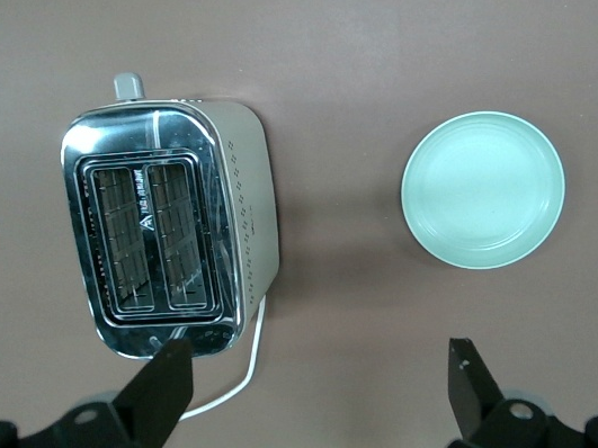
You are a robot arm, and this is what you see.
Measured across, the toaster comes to 21.2 cm.
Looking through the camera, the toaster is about 40.5 cm away.
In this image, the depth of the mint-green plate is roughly 55.2 cm.
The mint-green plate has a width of 19.9 cm.
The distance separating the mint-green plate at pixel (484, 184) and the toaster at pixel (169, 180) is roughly 36.9 cm.
